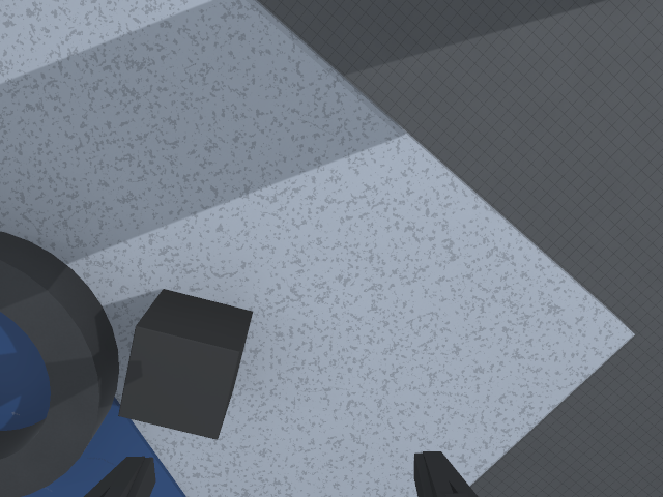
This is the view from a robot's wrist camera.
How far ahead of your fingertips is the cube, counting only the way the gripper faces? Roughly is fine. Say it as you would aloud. ten centimetres
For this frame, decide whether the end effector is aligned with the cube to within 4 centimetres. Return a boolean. false
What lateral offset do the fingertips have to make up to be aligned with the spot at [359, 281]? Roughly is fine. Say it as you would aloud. two centimetres to the right
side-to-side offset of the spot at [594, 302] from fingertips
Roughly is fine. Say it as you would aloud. twelve centimetres to the right
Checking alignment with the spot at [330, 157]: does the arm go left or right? right
